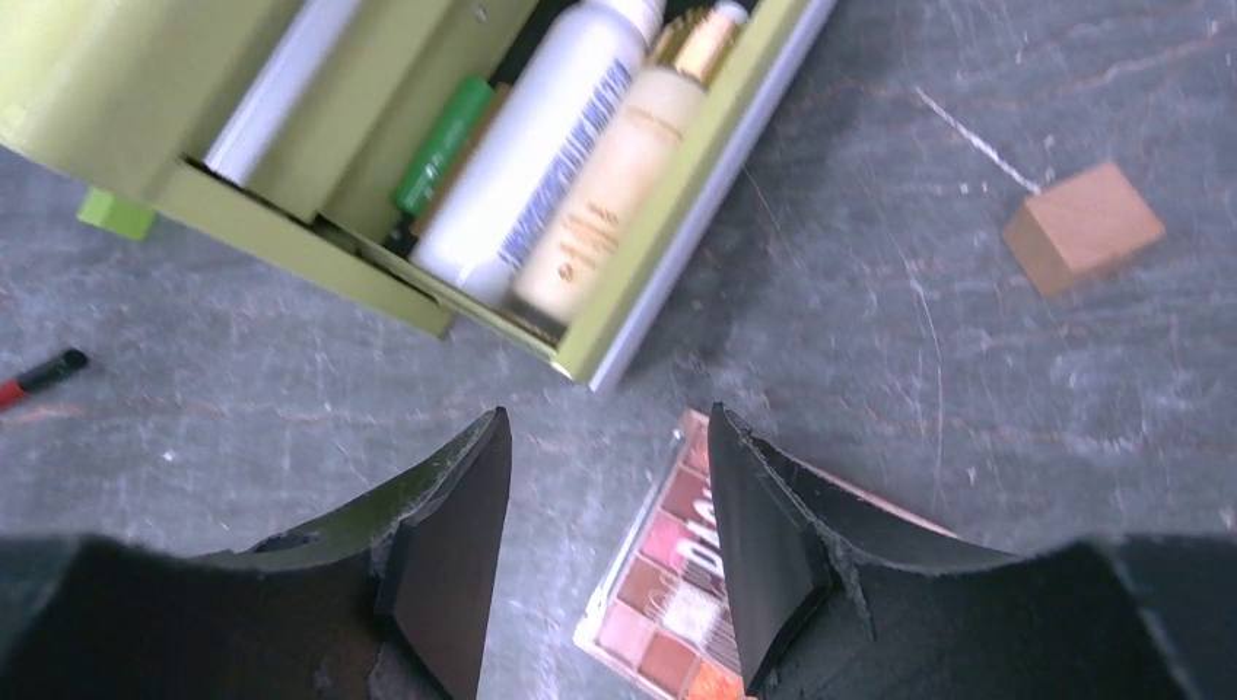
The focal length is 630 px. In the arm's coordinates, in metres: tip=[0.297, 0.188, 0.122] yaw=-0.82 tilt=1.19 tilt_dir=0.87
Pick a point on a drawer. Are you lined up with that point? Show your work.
Drawer: pixel (121, 94)
Going straight down, the gripper lands at: (692, 468)
Gap right in the picture ≈ -0.107 m
Gap up in the picture ≈ 0.077 m
Picture right, in the arm's axes = (cos(yaw), sin(yaw)) = (cos(-0.82), sin(-0.82)) = (0.682, -0.731)
Picture up, in the arm's axes = (-sin(yaw), cos(yaw)) = (0.731, 0.682)
Move = gap right * picture right + gap up * picture up = -0.107 * (0.682, -0.731) + 0.077 * (0.731, 0.682) = (-0.017, 0.131) m
New position = tip + move = (0.297, 0.188) + (-0.017, 0.131) = (0.280, 0.319) m
Distance to move = sqrt((-0.017)^2 + 0.131^2) = 0.132 m
Lined up (within 0.02 m)? 0.132 >= 0.02, so no
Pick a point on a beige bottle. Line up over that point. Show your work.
Beige bottle: pixel (642, 137)
Going straight down, the gripper lands at: (692, 468)
Gap right in the picture ≈ -0.005 m
Gap up in the picture ≈ 0.117 m
Picture right, in the arm's axes = (cos(yaw), sin(yaw)) = (cos(-0.82), sin(-0.82)) = (0.682, -0.731)
Picture up, in the arm's axes = (-sin(yaw), cos(yaw)) = (0.731, 0.682)
Move = gap right * picture right + gap up * picture up = -0.005 * (0.682, -0.731) + 0.117 * (0.731, 0.682) = (0.082, 0.083) m
New position = tip + move = (0.297, 0.188) + (0.082, 0.083) = (0.379, 0.271) m
Distance to move = sqrt(0.082^2 + 0.083^2) = 0.117 m
Lined up before moving (within 0.02 m)? 0.117 >= 0.02, so no
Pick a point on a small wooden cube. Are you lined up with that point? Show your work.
Small wooden cube: pixel (1080, 226)
Going straight down, the gripper lands at: (692, 468)
Gap right in the picture ≈ 0.136 m
Gap up in the picture ≈ 0.071 m
Picture right, in the arm's axes = (cos(yaw), sin(yaw)) = (cos(-0.82), sin(-0.82)) = (0.682, -0.731)
Picture up, in the arm's axes = (-sin(yaw), cos(yaw)) = (0.731, 0.682)
Move = gap right * picture right + gap up * picture up = 0.136 * (0.682, -0.731) + 0.071 * (0.731, 0.682) = (0.145, -0.051) m
New position = tip + move = (0.297, 0.188) + (0.145, -0.051) = (0.442, 0.137) m
Distance to move = sqrt(0.145^2 + (-0.051)^2) = 0.154 m
Lined up (within 0.02 m)? 0.154 >= 0.02, so no
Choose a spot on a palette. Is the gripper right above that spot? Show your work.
Palette: pixel (655, 627)
Going straight down, the gripper lands at: (692, 468)
Gap right in the picture ≈ -0.017 m
Gap up in the picture ≈ -0.059 m
Picture right, in the arm's axes = (cos(yaw), sin(yaw)) = (cos(-0.82), sin(-0.82)) = (0.682, -0.731)
Picture up, in the arm's axes = (-sin(yaw), cos(yaw)) = (0.731, 0.682)
Move = gap right * picture right + gap up * picture up = -0.017 * (0.682, -0.731) + (-0.059) * (0.731, 0.682) = (-0.055, -0.028) m
New position = tip + move = (0.297, 0.188) + (-0.055, -0.028) = (0.242, 0.160) m
Distance to move = sqrt((-0.055)^2 + (-0.028)^2) = 0.062 m
Lined up (within 0.02 m)? 0.062 >= 0.02, so no
